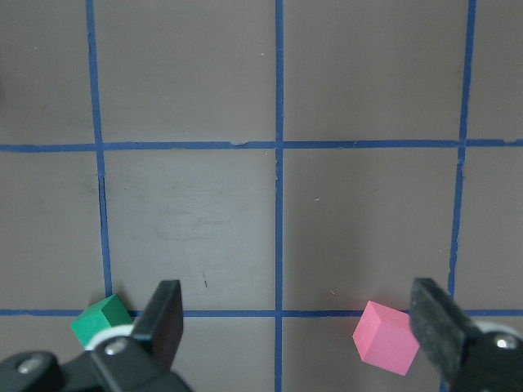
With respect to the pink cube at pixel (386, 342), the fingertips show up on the left side of the frame.
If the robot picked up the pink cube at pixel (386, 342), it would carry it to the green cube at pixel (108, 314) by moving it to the left in the frame.
